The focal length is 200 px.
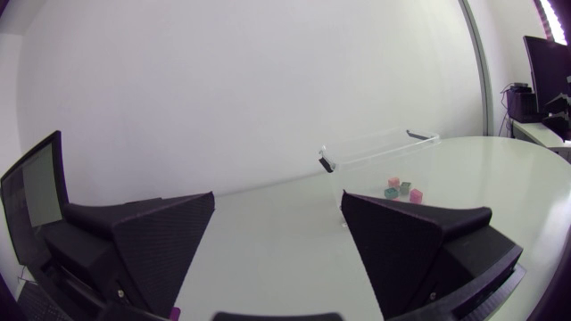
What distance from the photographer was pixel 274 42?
2.362 ft

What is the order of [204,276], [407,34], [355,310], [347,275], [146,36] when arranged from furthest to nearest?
1. [407,34]
2. [146,36]
3. [204,276]
4. [347,275]
5. [355,310]

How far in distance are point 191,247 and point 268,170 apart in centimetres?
73.0

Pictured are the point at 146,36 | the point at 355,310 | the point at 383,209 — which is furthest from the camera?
the point at 146,36

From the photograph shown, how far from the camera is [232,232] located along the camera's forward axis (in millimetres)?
524

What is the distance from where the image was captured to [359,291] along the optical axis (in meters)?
0.25

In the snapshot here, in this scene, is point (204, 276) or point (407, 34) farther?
point (407, 34)

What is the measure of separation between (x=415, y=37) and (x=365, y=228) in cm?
109.0

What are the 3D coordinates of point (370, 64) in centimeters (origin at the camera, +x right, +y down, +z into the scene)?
(40.1, -34.7, 75.3)

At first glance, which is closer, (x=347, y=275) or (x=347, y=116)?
(x=347, y=275)

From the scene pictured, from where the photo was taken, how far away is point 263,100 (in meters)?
0.76

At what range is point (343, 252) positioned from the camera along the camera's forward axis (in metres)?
0.35

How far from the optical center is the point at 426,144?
37.2 cm

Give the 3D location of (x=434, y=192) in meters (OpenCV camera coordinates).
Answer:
(0.442, 0.131, 0.430)

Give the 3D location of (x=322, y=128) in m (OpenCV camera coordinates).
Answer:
(0.181, -0.066, 0.791)

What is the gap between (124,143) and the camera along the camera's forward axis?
29.61 inches

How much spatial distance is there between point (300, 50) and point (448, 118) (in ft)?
2.92

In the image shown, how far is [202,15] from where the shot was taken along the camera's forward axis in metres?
0.68

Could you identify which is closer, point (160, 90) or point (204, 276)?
point (204, 276)

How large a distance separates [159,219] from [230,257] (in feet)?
1.41

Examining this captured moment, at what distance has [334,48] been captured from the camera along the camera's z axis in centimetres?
73.5

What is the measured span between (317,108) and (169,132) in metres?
0.61

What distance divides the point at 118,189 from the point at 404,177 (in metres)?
1.19
